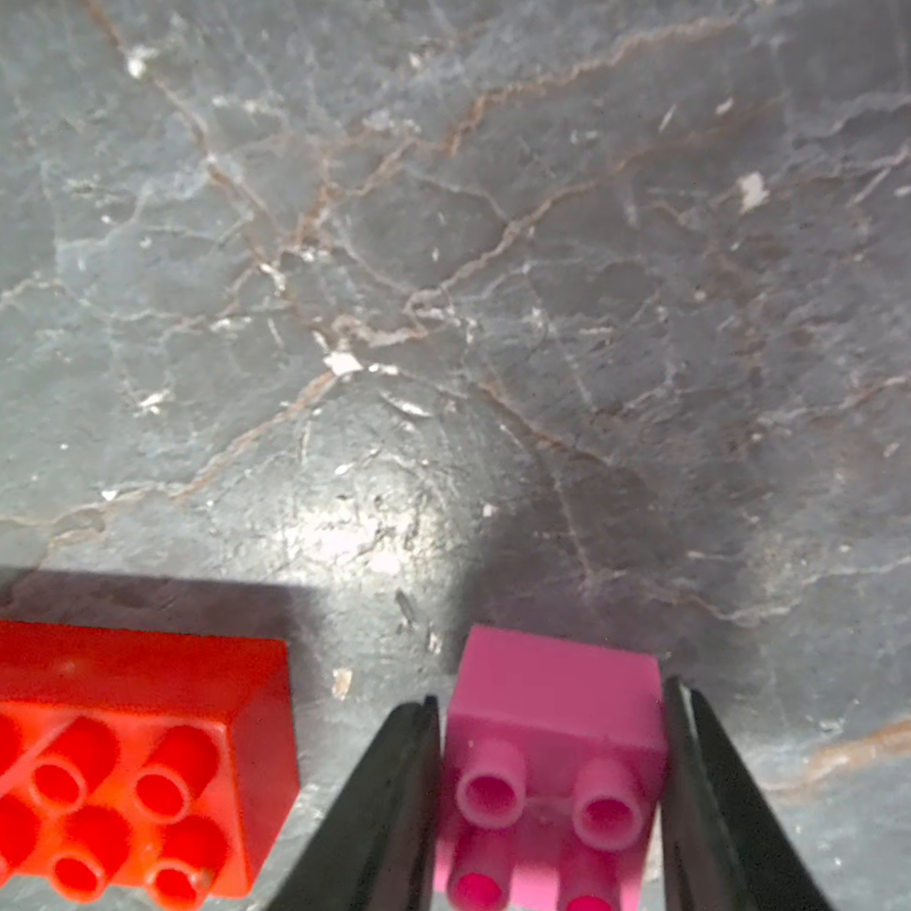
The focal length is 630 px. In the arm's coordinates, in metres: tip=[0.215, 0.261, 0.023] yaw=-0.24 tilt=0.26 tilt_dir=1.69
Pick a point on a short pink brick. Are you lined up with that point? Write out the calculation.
Short pink brick: at (558, 822)
Where the gripper would land: (573, 757)
Gap right in the image: about -0.001 m
Gap up in the image: about -0.002 m
Image right, in the arm's axes = (cos(yaw), sin(yaw)) = (cos(-0.24), sin(-0.24)) = (0.971, -0.238)
Image up, in the arm's axes = (-sin(yaw), cos(yaw)) = (0.238, 0.971)
Move = gap right * image right + gap up * image up = -0.001 * (0.971, -0.238) + (-0.002) * (0.238, 0.971) = (-0.001, -0.002) m
New position = tip + move = (0.215, 0.261) + (-0.001, -0.002) = (0.214, 0.259) m
Length of the move = sqrt((-0.001)^2 + (-0.002)^2) = 0.002 m
Lined up (within 0.02 m)? 0.002 < 0.02, so yes
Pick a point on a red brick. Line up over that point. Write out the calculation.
Red brick: at (73, 764)
Where the gripper would land: (573, 757)
Gap right in the image: about -0.073 m
Gap up in the image: about 0.000 m
Image right, in the arm's axes = (cos(yaw), sin(yaw)) = (cos(-0.24), sin(-0.24)) = (0.971, -0.238)
Image up, in the arm's axes = (-sin(yaw), cos(yaw)) = (0.238, 0.971)
Move = gap right * image right + gap up * image up = -0.073 * (0.971, -0.238) + 0.000 * (0.238, 0.971) = (-0.071, 0.017) m
New position = tip + move = (0.215, 0.261) + (-0.071, 0.017) = (0.144, 0.278) m
Length of the move = sqrt((-0.071)^2 + 0.017^2) = 0.073 m
Lined up before moving (within 0.02 m)? 0.073 >= 0.02, so no
